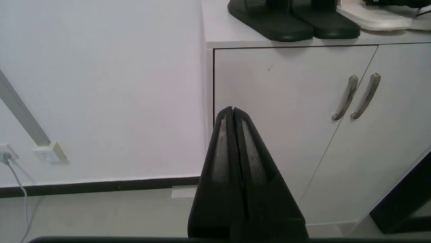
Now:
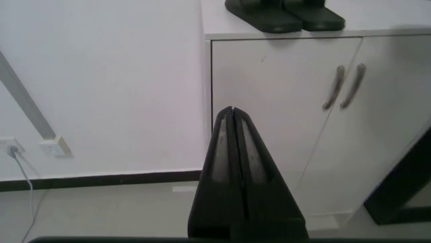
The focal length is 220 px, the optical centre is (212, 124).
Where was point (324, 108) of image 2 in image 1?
[334, 119]
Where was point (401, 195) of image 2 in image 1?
[408, 205]
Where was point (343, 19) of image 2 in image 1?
[358, 26]
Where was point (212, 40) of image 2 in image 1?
[214, 49]
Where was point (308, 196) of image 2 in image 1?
[312, 207]
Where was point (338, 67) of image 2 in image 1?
[350, 77]
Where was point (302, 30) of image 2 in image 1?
[313, 38]
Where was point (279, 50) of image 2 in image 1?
[287, 59]
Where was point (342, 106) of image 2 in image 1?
[353, 118]
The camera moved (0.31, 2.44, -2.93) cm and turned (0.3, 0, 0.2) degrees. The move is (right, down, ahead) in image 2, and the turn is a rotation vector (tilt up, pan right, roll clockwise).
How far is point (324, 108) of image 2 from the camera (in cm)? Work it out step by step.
Match in image 1: (334, 119)
Lens distortion: small
With the camera's turn undone = (334, 119) rotated by (-0.3, 0, -0.2) degrees = (334, 120)
Parallax in y = 120 - 108 = 12 px
Pixels from centre = 120 - 124 = -4 px
Depth = (focal length * move down - pixels from centre * move ahead) / parallax = (220 * 2.44 - (-4) * (-2.93)) / 12 = (536.8 - 11.72) / 12 = 525.08 / 12 = 43.8 cm
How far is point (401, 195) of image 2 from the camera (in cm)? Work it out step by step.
Match in image 1: (408, 205)
Lens distortion: too large to triangulate
Depth: about 74.0 cm
